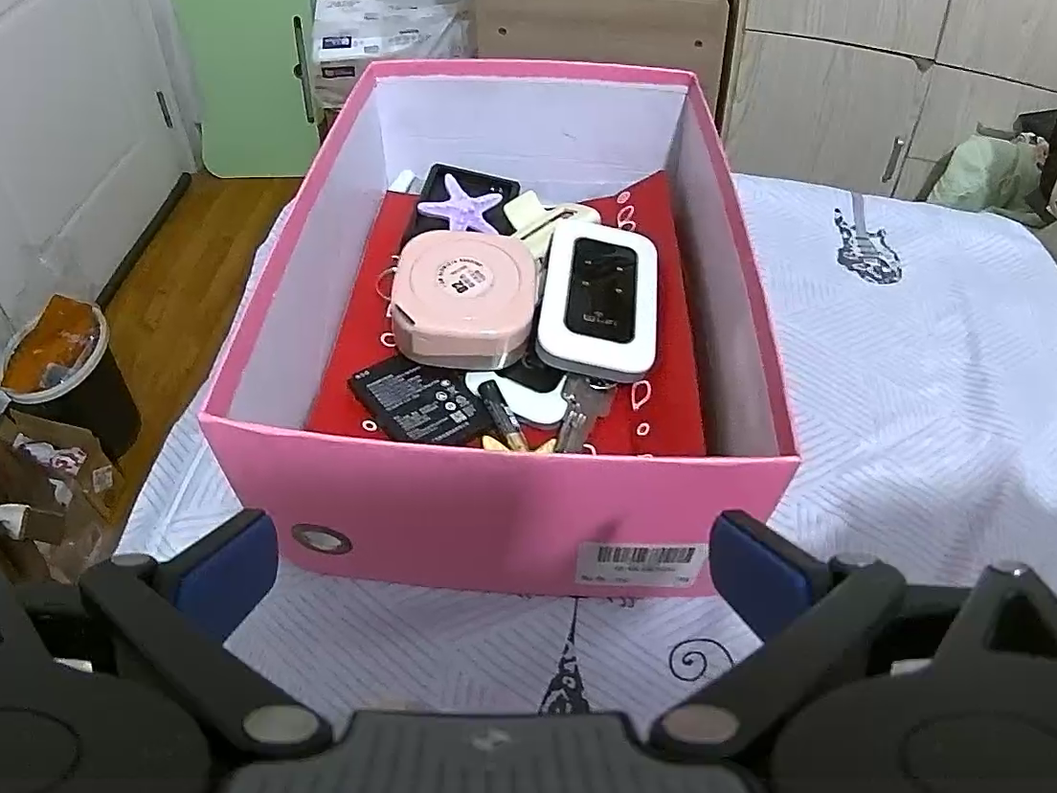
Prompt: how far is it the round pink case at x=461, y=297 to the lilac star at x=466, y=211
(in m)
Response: Roughly 0.098 m

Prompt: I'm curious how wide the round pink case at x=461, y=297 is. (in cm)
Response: Roughly 7.0 cm

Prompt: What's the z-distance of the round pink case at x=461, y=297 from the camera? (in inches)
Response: Roughly 13.7 in

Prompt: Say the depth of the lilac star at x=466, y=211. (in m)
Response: Roughly 0.426 m

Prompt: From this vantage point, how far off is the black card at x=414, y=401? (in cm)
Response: Roughly 35.1 cm

